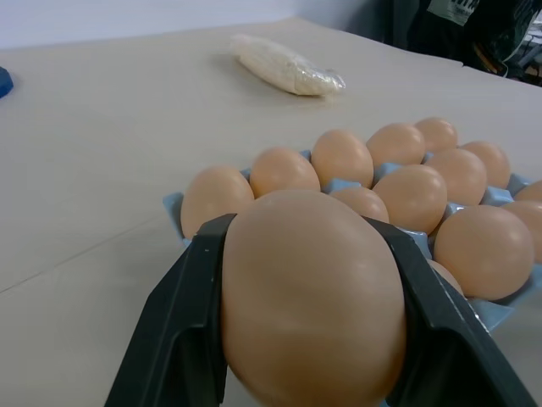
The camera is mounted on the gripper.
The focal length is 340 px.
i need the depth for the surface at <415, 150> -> roughly 232 millimetres
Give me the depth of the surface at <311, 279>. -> roughly 62 millimetres
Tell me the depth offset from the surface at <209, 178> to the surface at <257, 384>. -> roughly -111 millimetres
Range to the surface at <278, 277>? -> roughly 63 millimetres
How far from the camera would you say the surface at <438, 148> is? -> roughly 257 millimetres
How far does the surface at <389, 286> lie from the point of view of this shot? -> roughly 64 millimetres
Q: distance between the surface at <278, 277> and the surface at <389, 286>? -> roughly 21 millimetres
